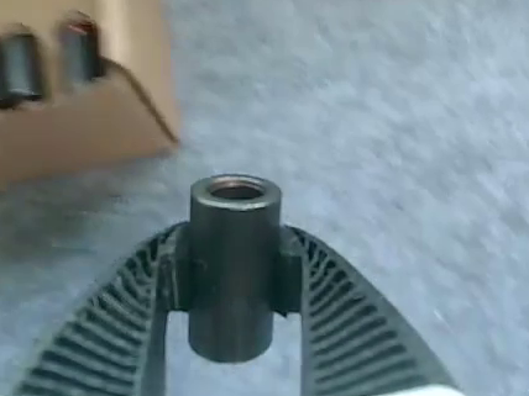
How broad is the sleeve @ [234, 305], in cm?
Answer: 1.8 centimetres
what is distance of the sleeve @ [234, 305] to the camera
[A] 11.6 centimetres [B] 25.6 centimetres [C] 5.3 centimetres
Answer: A
What is the longest dimension of the sleeve @ [234, 305]?
[A] 1.9 centimetres [B] 4.0 centimetres
Answer: B
